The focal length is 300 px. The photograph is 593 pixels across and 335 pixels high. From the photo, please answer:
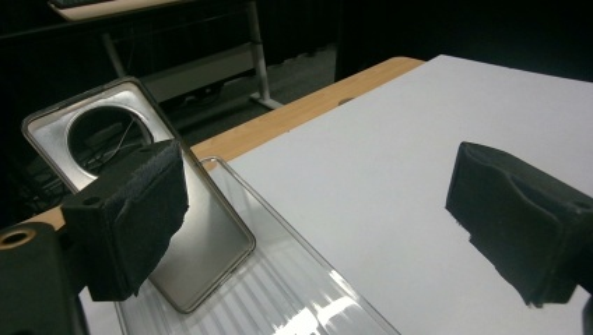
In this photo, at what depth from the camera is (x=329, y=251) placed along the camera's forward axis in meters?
0.253

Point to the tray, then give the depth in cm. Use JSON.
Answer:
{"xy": [294, 293], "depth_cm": 22.5}

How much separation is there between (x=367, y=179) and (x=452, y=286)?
0.133 metres

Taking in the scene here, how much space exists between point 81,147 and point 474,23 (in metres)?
1.992

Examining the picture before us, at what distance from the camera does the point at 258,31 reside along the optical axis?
164.8cm

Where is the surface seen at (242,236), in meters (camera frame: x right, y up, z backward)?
(-0.043, -0.058, -0.252)

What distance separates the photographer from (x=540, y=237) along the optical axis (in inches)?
2.60

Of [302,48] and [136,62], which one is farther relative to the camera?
[302,48]

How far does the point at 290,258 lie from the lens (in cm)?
25.0

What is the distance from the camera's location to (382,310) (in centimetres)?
21.0

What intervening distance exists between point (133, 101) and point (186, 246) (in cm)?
11.4

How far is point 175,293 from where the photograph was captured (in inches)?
8.40

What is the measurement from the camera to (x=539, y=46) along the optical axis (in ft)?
3.070

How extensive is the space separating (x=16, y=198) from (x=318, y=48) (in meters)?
2.218

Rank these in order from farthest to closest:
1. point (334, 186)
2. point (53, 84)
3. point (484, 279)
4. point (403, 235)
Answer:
1. point (53, 84)
2. point (334, 186)
3. point (403, 235)
4. point (484, 279)

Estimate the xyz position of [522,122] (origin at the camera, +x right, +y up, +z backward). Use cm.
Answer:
(29.4, 5.8, -38.8)

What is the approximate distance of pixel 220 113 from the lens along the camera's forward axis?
1.859 meters

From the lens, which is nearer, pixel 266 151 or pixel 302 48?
pixel 266 151
